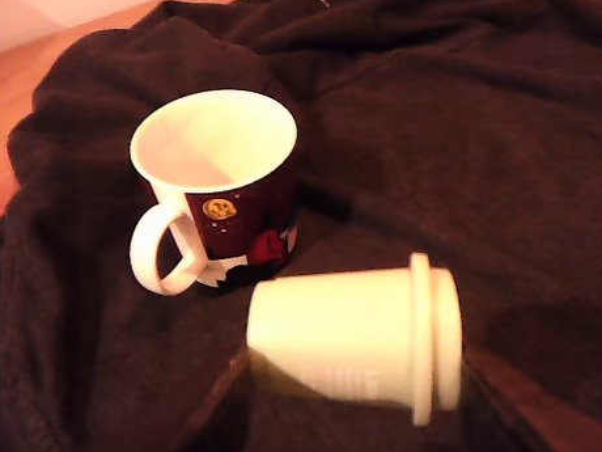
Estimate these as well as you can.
Operator: closest to cam between the surface at (x=546, y=22) and the coffee capsule seen at (x=356, y=338)?
[A] the coffee capsule seen at (x=356, y=338)
[B] the surface at (x=546, y=22)
Robot: A
Operator: Who's farther from the camera here, the surface at (x=198, y=229) or the surface at (x=367, y=131)?
[A] the surface at (x=367, y=131)
[B] the surface at (x=198, y=229)
Robot: A
Operator: Give the depth of the surface at (x=490, y=450) relative to the camera.
[A] 2.1 inches
[B] 1.2 inches
[C] 3.9 inches
Robot: C
Operator: please estimate depth for the surface at (x=432, y=223)
[A] 13.5 inches
[B] 33.4 inches
[C] 21.2 inches
Robot: A
Operator: between the surface at (x=296, y=329) and the surface at (x=453, y=32) which is further from camera
[A] the surface at (x=296, y=329)
[B] the surface at (x=453, y=32)
Robot: B
Operator: What's the spatial distance between the surface at (x=367, y=131) and the coffee capsule seen at (x=356, y=338)?
[A] 12.2 inches
[B] 6.2 inches
[C] 1.6 inches
[D] 3.1 inches
Robot: A
